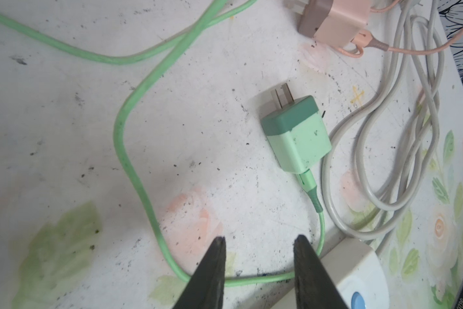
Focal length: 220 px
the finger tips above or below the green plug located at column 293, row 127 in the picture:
below
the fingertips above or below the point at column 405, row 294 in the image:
above
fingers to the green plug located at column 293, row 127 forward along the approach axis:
8 centimeters
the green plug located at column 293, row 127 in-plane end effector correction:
2 centimeters right and 2 centimeters up
